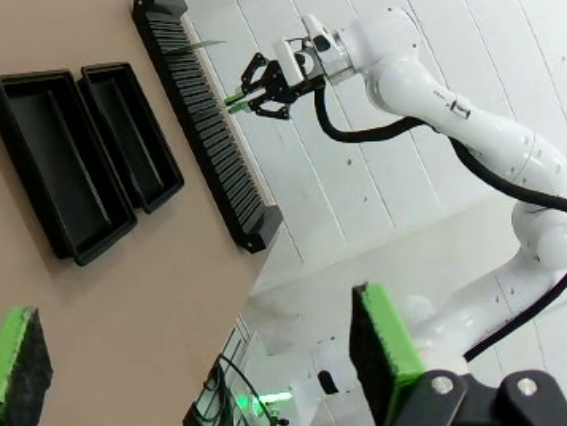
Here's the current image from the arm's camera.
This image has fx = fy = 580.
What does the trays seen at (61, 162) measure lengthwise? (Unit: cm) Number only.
19.2
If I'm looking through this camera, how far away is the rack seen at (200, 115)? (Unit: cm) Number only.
98.9
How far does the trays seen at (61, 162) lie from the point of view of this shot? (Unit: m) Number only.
0.589
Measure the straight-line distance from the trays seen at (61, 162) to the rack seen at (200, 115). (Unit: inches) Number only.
16.9
